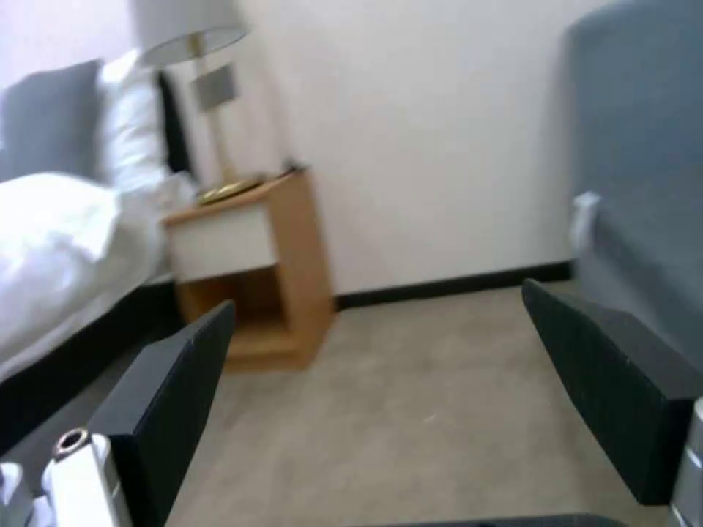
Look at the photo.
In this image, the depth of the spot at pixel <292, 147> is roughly one hundred thirty centimetres.
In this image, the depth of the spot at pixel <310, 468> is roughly eighty centimetres.
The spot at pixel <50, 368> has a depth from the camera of eighty-six centimetres.
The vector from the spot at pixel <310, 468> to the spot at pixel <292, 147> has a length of eighty-three centimetres.
